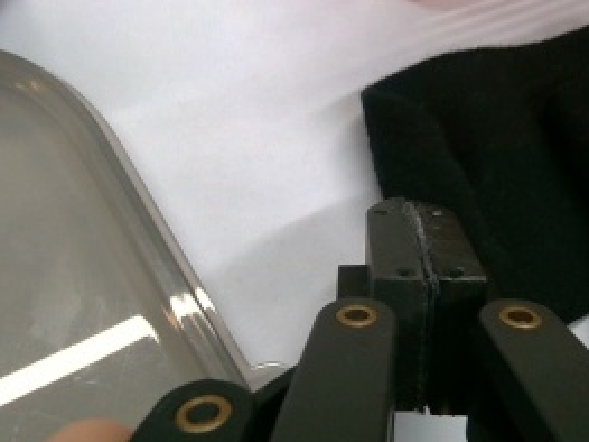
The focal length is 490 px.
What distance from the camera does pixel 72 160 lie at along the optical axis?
0.369 feet

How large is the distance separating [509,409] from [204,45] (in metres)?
0.119

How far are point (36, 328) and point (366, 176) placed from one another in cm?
7.8

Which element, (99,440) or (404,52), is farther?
(404,52)

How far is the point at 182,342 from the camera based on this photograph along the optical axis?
3.87 inches

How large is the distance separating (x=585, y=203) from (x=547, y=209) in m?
0.012

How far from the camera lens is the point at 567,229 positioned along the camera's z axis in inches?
4.70

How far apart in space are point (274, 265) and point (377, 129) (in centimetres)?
4.2

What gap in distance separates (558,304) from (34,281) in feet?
0.373

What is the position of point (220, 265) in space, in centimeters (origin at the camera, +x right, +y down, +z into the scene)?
(-1.6, 1.0, 11.0)

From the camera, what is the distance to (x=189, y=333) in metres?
0.099

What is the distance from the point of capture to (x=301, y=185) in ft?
0.399

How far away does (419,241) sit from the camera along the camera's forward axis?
3.27 inches

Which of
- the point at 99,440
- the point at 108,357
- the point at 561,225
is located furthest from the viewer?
the point at 561,225

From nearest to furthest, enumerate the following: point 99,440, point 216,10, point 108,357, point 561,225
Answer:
1. point 99,440
2. point 108,357
3. point 561,225
4. point 216,10

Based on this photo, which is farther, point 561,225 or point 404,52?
point 404,52

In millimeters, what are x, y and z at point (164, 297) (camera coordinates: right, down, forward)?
(-26, 15, 102)

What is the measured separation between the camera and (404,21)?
0.506ft

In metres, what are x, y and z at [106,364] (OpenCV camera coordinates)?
(-0.035, 0.027, 0.095)

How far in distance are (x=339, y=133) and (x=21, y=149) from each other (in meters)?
0.073

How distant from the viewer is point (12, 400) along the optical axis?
0.091 meters

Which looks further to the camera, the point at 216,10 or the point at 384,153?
the point at 216,10

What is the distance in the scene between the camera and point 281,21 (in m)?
0.146
